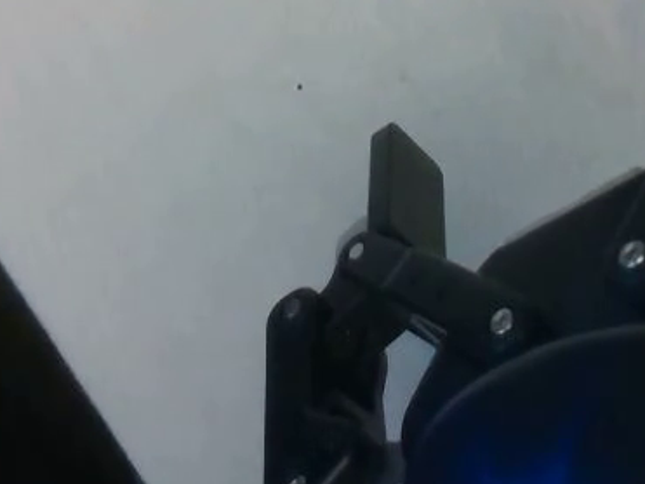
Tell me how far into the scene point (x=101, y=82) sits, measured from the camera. The camera is 44.5 centimetres from point (x=101, y=82).
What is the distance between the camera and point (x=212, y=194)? Close to 45.5 centimetres.
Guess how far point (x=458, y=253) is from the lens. Looks like 43.4 centimetres.
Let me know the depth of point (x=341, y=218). Looks like 44.2 centimetres.
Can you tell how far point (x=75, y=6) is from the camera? Around 43.1 centimetres.
